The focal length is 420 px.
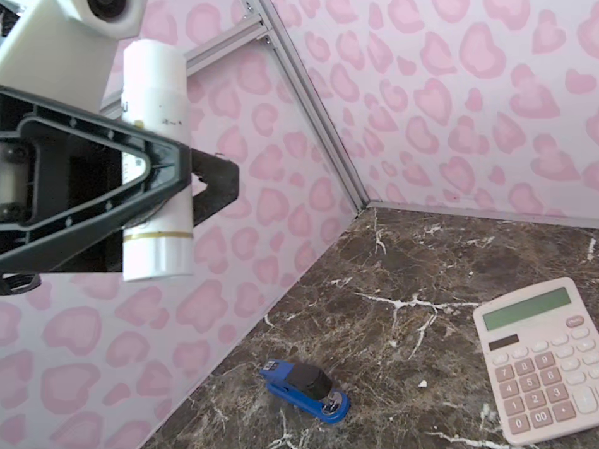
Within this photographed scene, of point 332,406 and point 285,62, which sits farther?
point 285,62

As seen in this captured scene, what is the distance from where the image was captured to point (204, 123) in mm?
797

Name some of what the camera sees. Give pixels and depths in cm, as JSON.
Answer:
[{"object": "pink calculator", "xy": [551, 361], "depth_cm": 38.7}, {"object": "white glue stick", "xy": [157, 110], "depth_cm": 18.6}, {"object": "blue stapler", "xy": [308, 389], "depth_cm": 50.8}]

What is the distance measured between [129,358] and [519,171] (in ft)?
2.239

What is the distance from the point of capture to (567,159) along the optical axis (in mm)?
518

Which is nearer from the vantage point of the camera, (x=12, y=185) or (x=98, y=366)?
(x=12, y=185)

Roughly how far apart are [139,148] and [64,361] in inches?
25.77

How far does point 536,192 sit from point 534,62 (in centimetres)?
19.5

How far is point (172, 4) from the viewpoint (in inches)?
29.65

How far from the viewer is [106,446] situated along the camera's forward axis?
0.766 m

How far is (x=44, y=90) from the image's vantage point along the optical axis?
0.218 m

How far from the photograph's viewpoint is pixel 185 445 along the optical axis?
65.1 centimetres

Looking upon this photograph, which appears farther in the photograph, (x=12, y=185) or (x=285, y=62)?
(x=285, y=62)

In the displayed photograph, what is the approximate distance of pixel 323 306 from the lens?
715 mm

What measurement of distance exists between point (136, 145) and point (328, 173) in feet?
2.534

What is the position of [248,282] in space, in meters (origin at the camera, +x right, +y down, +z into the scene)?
(-0.086, 0.103, 0.866)

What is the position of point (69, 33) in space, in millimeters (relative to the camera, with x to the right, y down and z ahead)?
(-100, -82, 220)

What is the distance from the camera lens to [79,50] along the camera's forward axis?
0.225m
